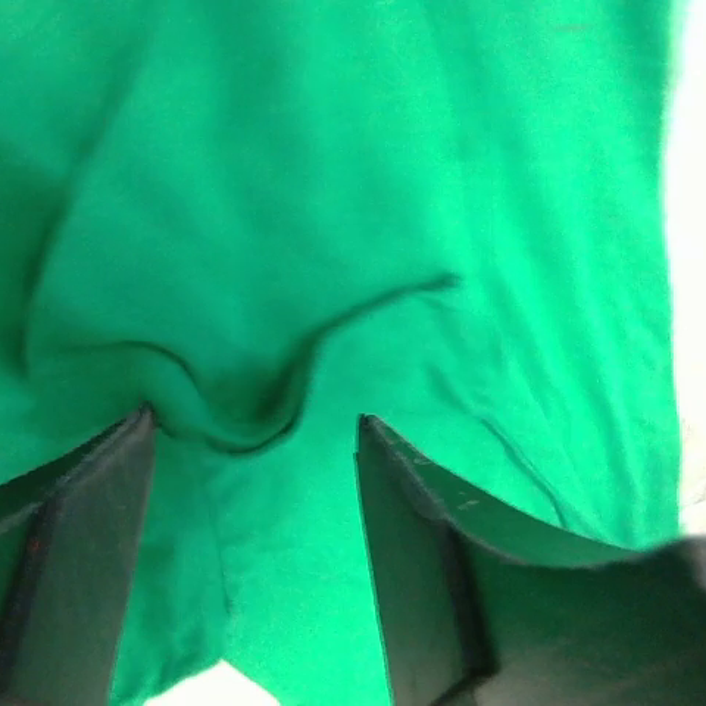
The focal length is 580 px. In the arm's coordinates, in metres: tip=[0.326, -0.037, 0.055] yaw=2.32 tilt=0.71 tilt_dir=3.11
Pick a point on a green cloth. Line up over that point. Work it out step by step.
Green cloth: pixel (268, 219)
Where the gripper would land: (196, 372)
Offset right in the image ~ 0.024 m
Offset up in the image ~ 0.046 m
Image right, in the arm's axes = (cos(yaw), sin(yaw)) = (cos(2.32), sin(2.32)) = (-0.681, 0.732)
Image up, in the arm's axes = (-sin(yaw), cos(yaw)) = (-0.732, -0.681)
Move = offset right * image right + offset up * image up = 0.024 * (-0.681, 0.732) + 0.046 * (-0.732, -0.681) = (-0.050, -0.014) m
Target = tip + move = (0.326, -0.037) + (-0.050, -0.014) = (0.276, -0.051) m
Distance to move = sqrt((-0.050)**2 + (-0.014)**2) = 0.052 m
Already lined up (within 0.02 m)? 0.052 >= 0.02, so no
